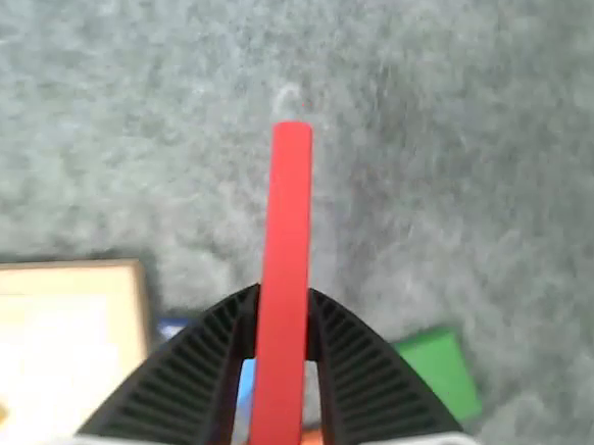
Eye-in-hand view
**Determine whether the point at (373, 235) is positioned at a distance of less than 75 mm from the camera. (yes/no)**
no

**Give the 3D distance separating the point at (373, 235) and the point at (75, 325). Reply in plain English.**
The point at (373, 235) and the point at (75, 325) are 118 mm apart.

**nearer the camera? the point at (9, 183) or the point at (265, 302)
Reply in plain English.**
Between the point at (9, 183) and the point at (265, 302), the one closer to the camera is the point at (265, 302).

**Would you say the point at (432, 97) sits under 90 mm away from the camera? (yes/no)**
no

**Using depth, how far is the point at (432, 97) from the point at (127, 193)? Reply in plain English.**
The vector from the point at (432, 97) to the point at (127, 193) has a length of 117 mm.

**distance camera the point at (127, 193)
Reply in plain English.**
The point at (127, 193) is at a depth of 173 mm.

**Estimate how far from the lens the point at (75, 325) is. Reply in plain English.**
The point at (75, 325) sits 177 mm from the camera.

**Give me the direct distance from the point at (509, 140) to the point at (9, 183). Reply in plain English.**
Measured point to point, the point at (509, 140) and the point at (9, 183) are 184 mm apart.

